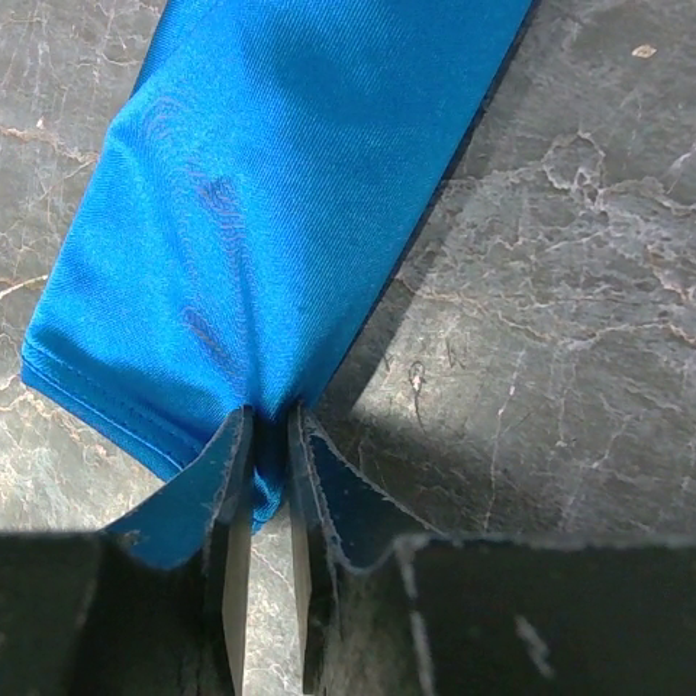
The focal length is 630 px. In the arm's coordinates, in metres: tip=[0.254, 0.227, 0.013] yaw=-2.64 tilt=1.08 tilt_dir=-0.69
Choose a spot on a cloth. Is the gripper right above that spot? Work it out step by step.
Cloth: at (292, 122)
Spot straight below the gripper: (271, 420)
Gap right in the image ≈ 0.014 m
Gap up in the image ≈ 0.067 m
Image right, in the arm's axes = (cos(yaw), sin(yaw)) = (cos(-2.64), sin(-2.64)) = (-0.877, -0.481)
Image up, in the arm's axes = (-sin(yaw), cos(yaw)) = (0.481, -0.877)
Move = gap right * image right + gap up * image up = 0.014 * (-0.877, -0.481) + 0.067 * (0.481, -0.877) = (0.020, -0.065) m
New position = tip + move = (0.254, 0.227) + (0.020, -0.065) = (0.274, 0.162) m
Distance to move = sqrt(0.020^2 + (-0.065)^2) = 0.068 m
Lined up (within 0.02 m)? 0.068 >= 0.02, so no
